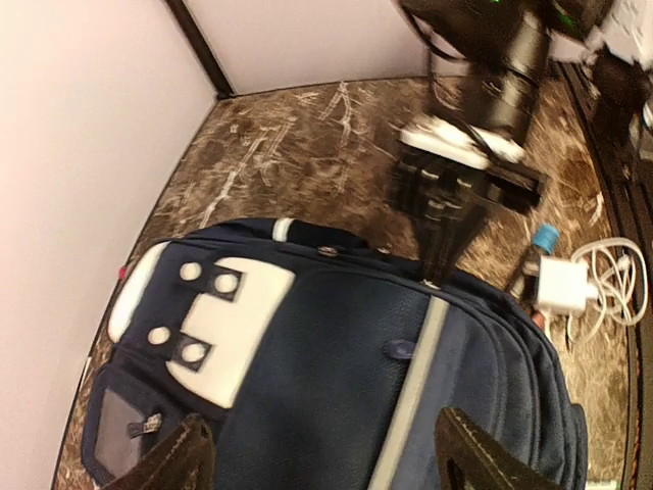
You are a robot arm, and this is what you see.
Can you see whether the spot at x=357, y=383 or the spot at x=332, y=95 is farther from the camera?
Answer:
The spot at x=332, y=95
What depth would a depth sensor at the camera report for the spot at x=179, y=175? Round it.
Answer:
62cm
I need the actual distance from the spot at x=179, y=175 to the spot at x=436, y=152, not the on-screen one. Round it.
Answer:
55cm
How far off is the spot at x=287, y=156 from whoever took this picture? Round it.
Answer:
55cm
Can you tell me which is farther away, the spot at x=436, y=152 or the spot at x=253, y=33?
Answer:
The spot at x=253, y=33
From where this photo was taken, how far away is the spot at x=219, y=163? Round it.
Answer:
60cm
